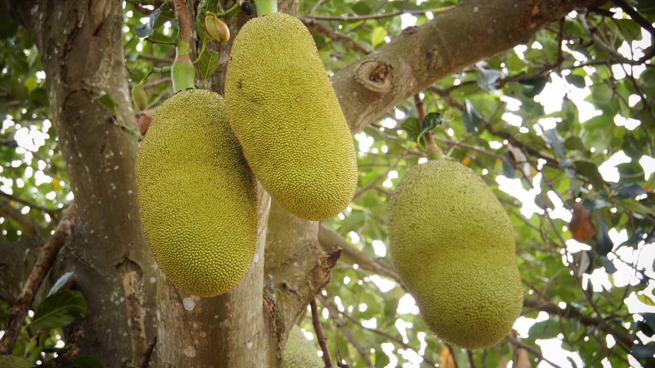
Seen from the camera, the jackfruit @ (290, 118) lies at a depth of 4.5 feet.
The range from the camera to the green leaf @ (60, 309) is 6.1 feet.
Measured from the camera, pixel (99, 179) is 6.4 feet away.
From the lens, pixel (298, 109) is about 4.6 feet away.
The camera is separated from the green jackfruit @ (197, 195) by 4.4 feet.
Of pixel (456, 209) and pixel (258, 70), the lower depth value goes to pixel (258, 70).
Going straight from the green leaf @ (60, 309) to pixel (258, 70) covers 2.9 feet.
